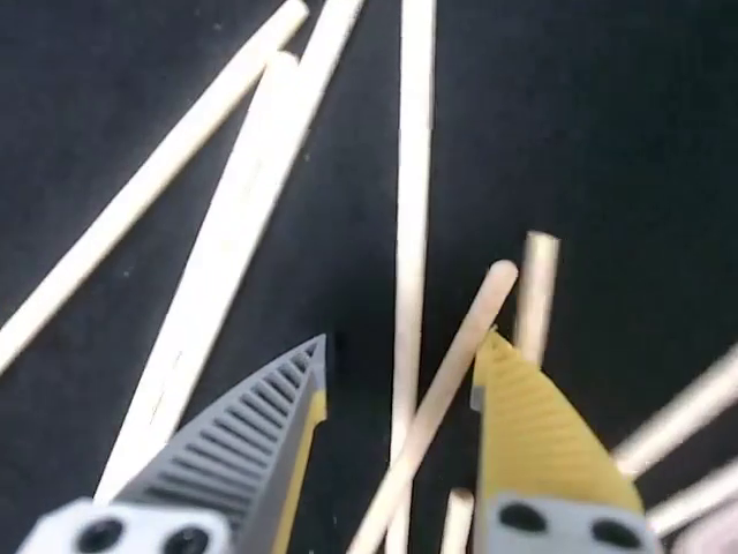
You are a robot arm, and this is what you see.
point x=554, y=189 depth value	11 centimetres
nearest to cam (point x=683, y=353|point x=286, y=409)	point x=286, y=409
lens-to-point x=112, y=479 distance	13 centimetres
